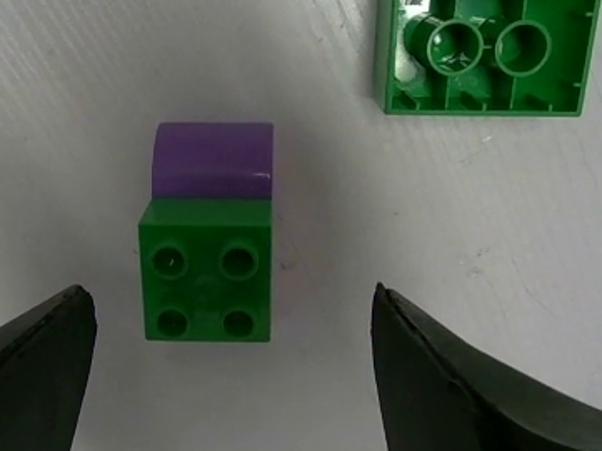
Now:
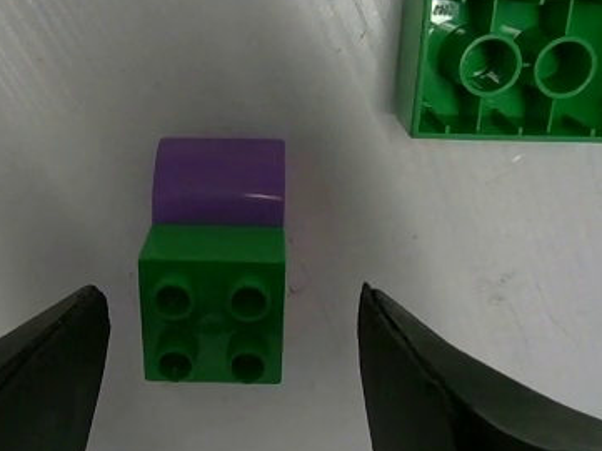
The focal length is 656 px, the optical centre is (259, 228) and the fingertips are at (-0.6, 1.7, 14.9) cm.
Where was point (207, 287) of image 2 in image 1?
[200, 248]
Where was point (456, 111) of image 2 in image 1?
[428, 93]
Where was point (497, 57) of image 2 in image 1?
[463, 42]
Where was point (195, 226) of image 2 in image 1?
[191, 198]
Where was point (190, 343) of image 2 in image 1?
[186, 301]
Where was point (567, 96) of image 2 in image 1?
[526, 74]
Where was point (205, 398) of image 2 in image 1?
[201, 356]
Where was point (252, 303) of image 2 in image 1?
[241, 263]
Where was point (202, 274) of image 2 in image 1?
[196, 238]
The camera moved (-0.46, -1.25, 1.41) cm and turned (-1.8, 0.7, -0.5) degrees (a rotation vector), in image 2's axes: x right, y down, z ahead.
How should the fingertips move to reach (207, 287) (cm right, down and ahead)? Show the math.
Match in image 1: (200, 248)
Lens distortion: small
Corrected for the turn = (200, 248) rotated by (1.8, -0.7, 0.5) degrees = (192, 227)
Shift in y = 227 - 287 = -60 px
Pixels from centre = 227 - 228 = -1 px
Depth = (focal length * move down - pixels from centre * move ahead) / shift = (656 * (-1.25) - (-1) * 1.41) / (-60) = (-820 - (-1.41)) / (-60) = -818.59 / (-60) = 13.6 cm
Right of the camera = (x - centre x) * depth / focal length = (207 - 259) * 13.6 / 656 = -1.1 cm
Down from the camera = (y - centre y) * depth / focal length = (287 - 228) * 13.6 / 656 = 1.2 cm
From the fingertips = (right, down, depth) - fingertips = (-1.1, 1.2, 13.6) - (-0.6, 1.7, 14.9) = (-0.5, -0.5, -1.3) cm
Would the fingertips close on that exact spot? maybe
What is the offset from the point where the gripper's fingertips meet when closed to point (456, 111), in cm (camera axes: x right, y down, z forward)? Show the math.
Match in image 1: (428, 93)
Lens distortion: small
Corrected for the turn = (428, 93) rotated by (1.8, -0.7, 0.5) degrees = (422, 73)
Shift in y = 73 - 111 = -38 px
Pixels from centre = 73 - 228 = -155 px
Depth = (focal length * move down - pixels from centre * move ahead) / shift = (656 * (-1.25) - (-155) * 1.41) / (-38) = (-820 - (-218.55)) / (-38) = -601.45 / (-38) = 15.8 cm
Right of the camera = (x - centre x) * depth / focal length = (456 - 259) * 15.8 / 656 = 4.7 cm
Down from the camera = (y - centre y) * depth / focal length = (111 - 228) * 15.8 / 656 = -2.8 cm
From the fingertips = (right, down, depth) - fingertips = (4.7, -2.8, 15.8) - (-0.6, 1.7, 14.9) = (5.3, -4.5, 0.9) cm
Would the fingertips close on that exact spot? no
